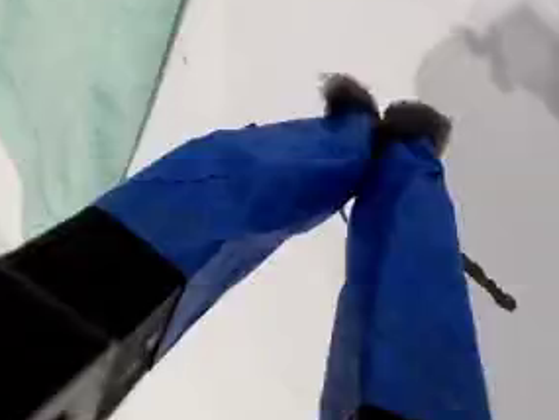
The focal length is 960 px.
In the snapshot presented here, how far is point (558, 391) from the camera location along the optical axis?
0.190 m

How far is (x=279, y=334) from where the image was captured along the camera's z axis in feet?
0.848

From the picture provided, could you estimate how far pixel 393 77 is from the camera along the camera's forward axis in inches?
8.41

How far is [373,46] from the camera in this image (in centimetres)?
21.7

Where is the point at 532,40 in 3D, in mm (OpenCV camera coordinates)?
(49, -33, 184)

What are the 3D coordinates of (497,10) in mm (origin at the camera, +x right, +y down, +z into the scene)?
(43, -40, 190)

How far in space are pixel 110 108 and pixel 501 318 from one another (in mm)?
155

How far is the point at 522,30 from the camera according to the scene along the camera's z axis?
0.609 ft

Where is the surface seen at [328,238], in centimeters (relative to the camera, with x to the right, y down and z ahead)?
(1.2, 0.7, 23.8)

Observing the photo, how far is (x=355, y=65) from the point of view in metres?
0.222

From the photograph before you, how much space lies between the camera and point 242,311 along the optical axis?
0.270m

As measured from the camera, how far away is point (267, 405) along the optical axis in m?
0.266

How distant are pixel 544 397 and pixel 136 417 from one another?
0.547ft

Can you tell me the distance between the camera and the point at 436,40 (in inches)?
7.97
